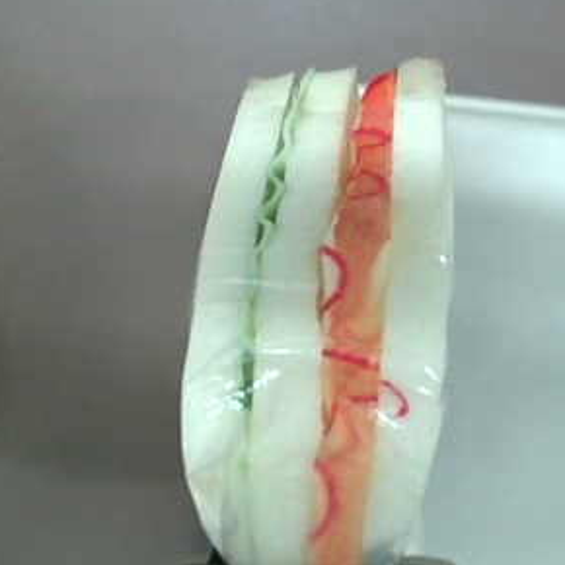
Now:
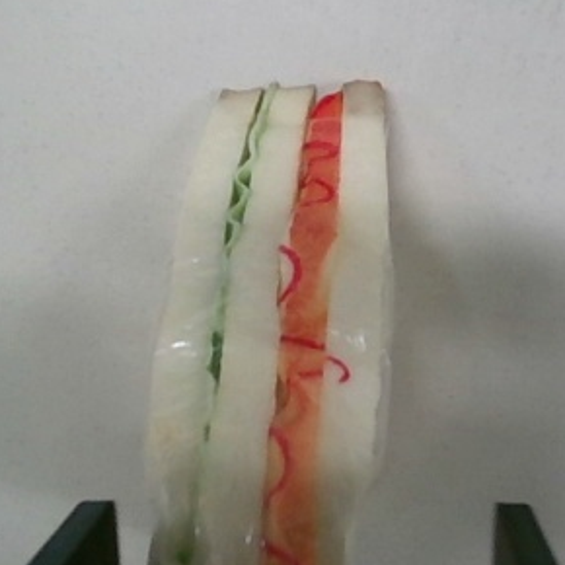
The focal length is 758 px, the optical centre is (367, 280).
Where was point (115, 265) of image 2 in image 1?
[541, 412]
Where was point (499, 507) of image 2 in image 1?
on the gripper
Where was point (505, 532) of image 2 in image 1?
on the gripper
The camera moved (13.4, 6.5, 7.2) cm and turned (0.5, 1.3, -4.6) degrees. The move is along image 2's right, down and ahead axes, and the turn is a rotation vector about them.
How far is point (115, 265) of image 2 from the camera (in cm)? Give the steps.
In image 1: (541, 412)
Lens distortion: small
Without the rotation = (541, 412) rotated by (-0.5, -1.3, 4.6) degrees = (512, 431)
Shift in x = 512 - 115 = 397 px
Pixels from centre = 512 - 367 = 145 px
Depth = (focal length * move right - pixels from centre * move ahead) / shift = (758 * 13.4 - 145 * 7.2) / 397 = (10157.2 - 1044) / 397 = 9113.2 / 397 = 23.0 cm
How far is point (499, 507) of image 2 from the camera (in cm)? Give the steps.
In image 1: it moves with the camera, so can't triangulate
Depth: about 14.6 cm
